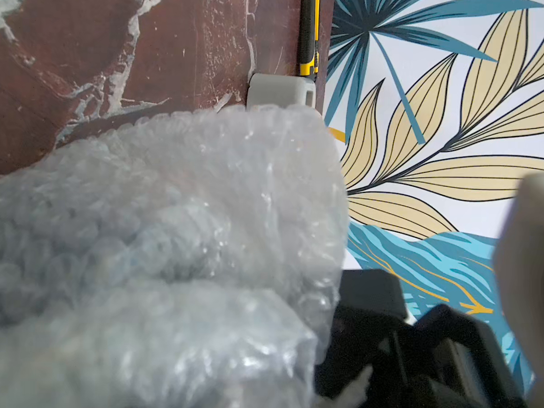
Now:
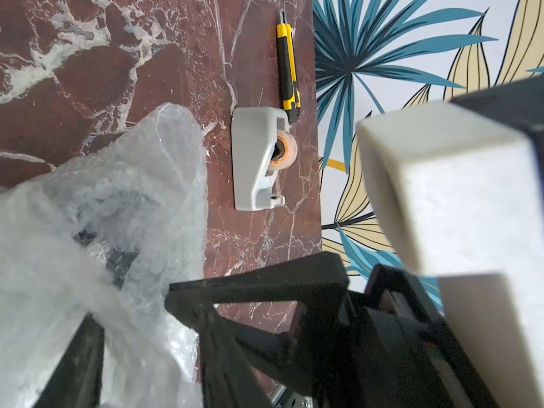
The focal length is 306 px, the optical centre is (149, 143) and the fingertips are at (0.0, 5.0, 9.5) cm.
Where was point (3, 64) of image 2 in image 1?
out of view
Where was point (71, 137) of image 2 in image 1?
[37, 129]
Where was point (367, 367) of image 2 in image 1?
out of view
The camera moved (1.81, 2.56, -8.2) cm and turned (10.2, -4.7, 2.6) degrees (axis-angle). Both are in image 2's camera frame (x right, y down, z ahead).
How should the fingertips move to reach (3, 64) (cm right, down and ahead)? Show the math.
In image 1: out of view, so can't triangulate
Estimated depth ≈ 19.3 cm
Right of the camera ≈ -9.3 cm
Down from the camera ≈ -4.7 cm
From the fingertips = (right, down, depth) − fingertips = (-9.3, -4.7, 19.3) − (0.0, 5.0, 9.5) = (-9.3, -9.7, 9.8) cm
If I closed now, would that point be between the fingertips? no
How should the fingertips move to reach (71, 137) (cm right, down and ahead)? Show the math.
In image 1: (37, 129)
Lens distortion: small
Corrected for the turn = (37, 129) rotated by (-10.2, 4.7, -2.6) degrees = (65, 188)
Shift in y = 188 − 137 = 51 px
Pixels from centre = 188 − 143 = 45 px
Depth = (focal length × move down − pixels from centre × move ahead) ÷ shift = (306 × 2.56 − 45 × (-8.2)) ÷ 51 = (783.36 − (-369)) ÷ 51 = 1152.36 ÷ 51 = 22.6 cm
Right of the camera = (x − centre x) × depth ÷ focal length = (71 − 149) × 22.6 ÷ 306 = -5.8 cm
Down from the camera = (y − centre y) × depth ÷ focal length = (137 − 143) × 22.6 ÷ 306 = -0.4 cm
From the fingertips = (right, down, depth) − fingertips = (-5.8, -0.4, 22.6) − (0.0, 5.0, 9.5) = (-5.8, -5.4, 13.1) cm
If I closed now, would that point be between the fingertips? no
